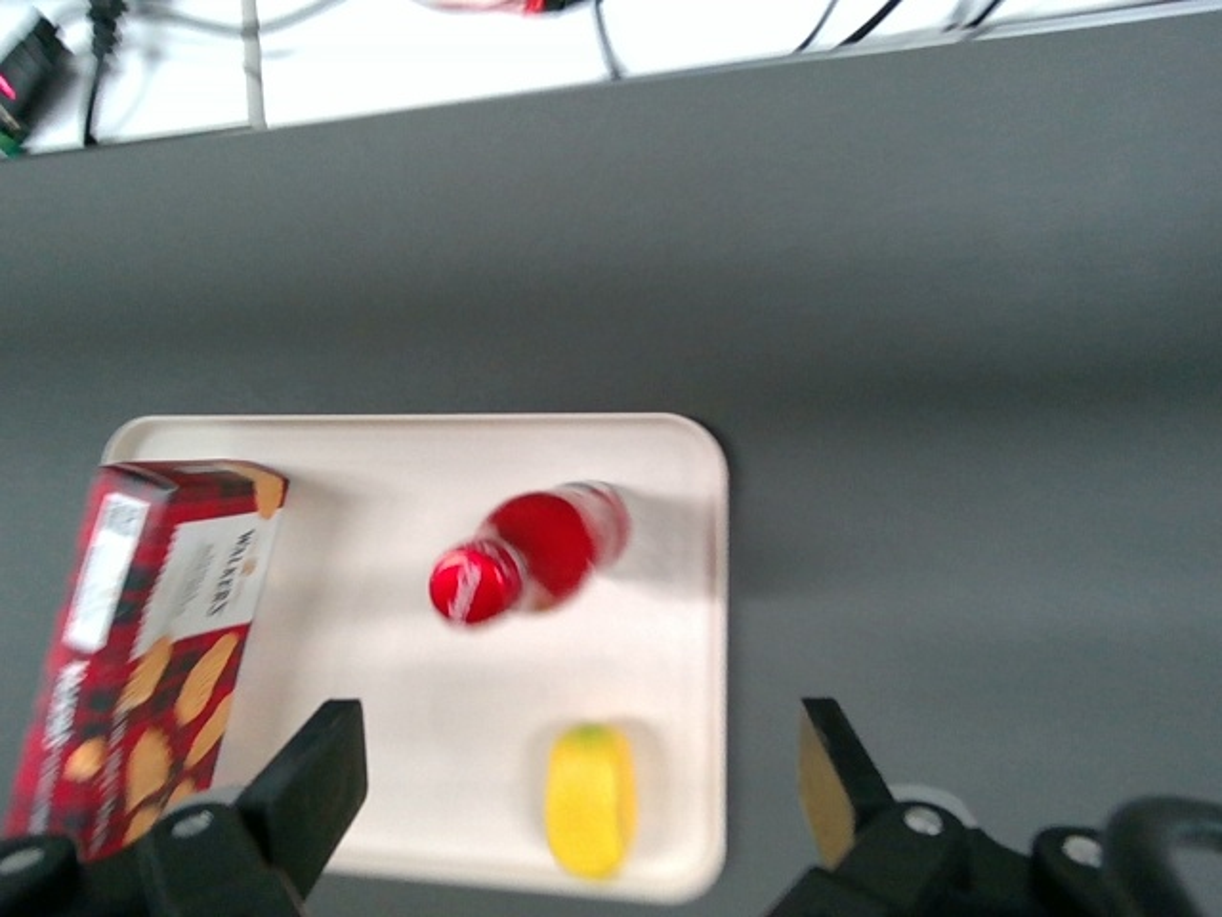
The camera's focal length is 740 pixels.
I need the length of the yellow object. Approx. 7.5 centimetres.
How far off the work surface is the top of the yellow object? Approx. 4.8 centimetres.
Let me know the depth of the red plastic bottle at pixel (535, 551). Approx. 27.1 centimetres.
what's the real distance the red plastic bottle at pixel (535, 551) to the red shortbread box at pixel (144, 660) Approx. 23.8 centimetres.
